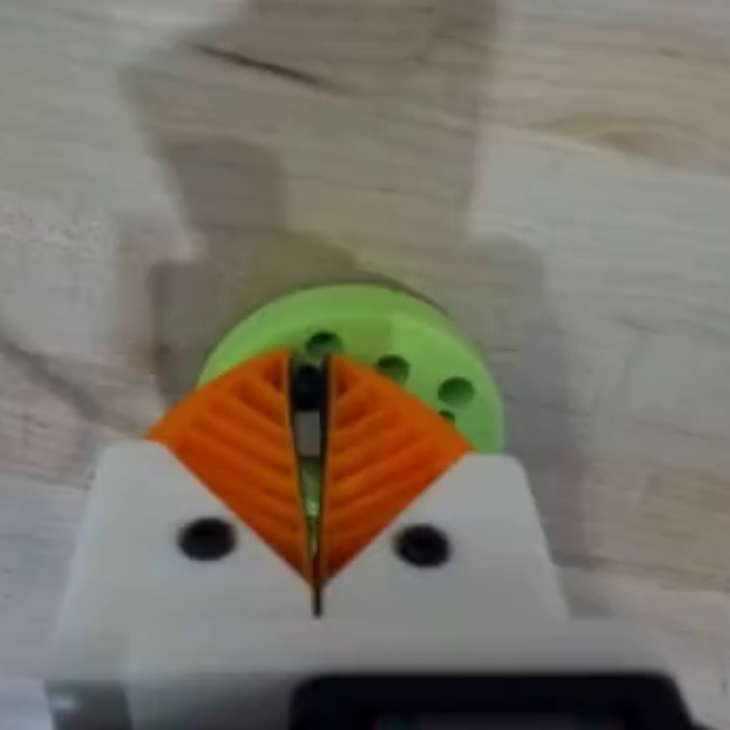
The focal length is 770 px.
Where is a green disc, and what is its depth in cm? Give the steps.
Pixel: (373, 324)
Endpoints: (239, 322), (494, 384)
Apparent size = √((494 − 239)² + (384 − 322)²) = 262 px
Real size ≈ 7.2 cm
Depth = focal length × real size ÷ apparent size = 770 × 7.2 ÷ 262 = 21.2 cm
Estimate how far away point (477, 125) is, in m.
0.196
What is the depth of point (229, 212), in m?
0.204
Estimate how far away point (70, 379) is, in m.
0.225
